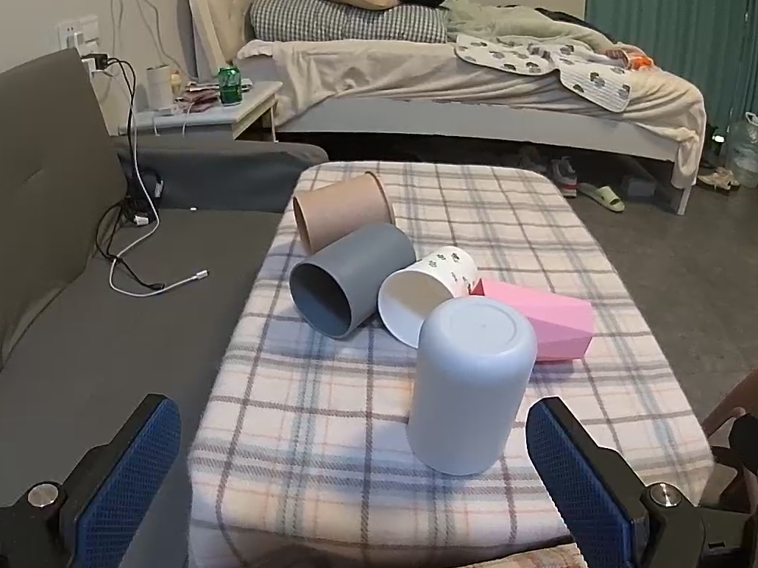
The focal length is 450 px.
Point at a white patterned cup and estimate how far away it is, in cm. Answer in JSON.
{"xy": [448, 274], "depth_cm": 35.7}
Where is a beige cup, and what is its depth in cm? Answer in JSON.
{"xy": [333, 211], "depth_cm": 44.3}
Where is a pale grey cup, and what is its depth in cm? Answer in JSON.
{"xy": [378, 254], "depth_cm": 38.6}
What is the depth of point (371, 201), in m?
0.45
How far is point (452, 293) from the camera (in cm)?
34.0
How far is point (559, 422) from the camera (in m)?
0.09
